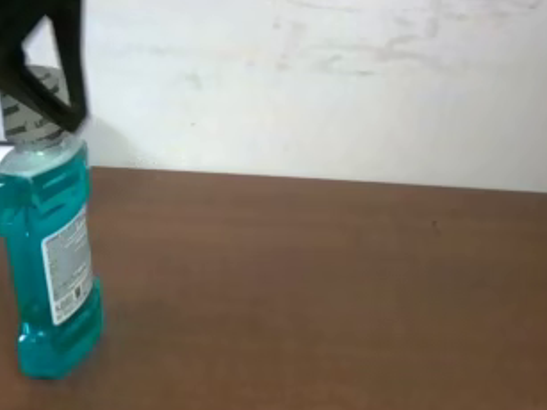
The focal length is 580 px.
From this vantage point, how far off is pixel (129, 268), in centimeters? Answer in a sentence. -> The depth of pixel (129, 268) is 45.3 cm.
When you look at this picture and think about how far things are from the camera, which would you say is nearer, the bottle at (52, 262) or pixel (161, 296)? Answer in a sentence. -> When the bottle at (52, 262) and pixel (161, 296) are compared by distance to the camera, the closer is the bottle at (52, 262).
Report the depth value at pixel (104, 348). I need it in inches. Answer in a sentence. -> The camera sees pixel (104, 348) at a depth of 14.3 in.
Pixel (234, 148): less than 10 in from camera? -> nope
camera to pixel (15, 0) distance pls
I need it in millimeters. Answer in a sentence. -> Looking through the camera, pixel (15, 0) is about 227 mm away.
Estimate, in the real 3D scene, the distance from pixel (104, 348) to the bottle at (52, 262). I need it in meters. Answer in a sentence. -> The direct distance between pixel (104, 348) and the bottle at (52, 262) works out to 0.088 m.
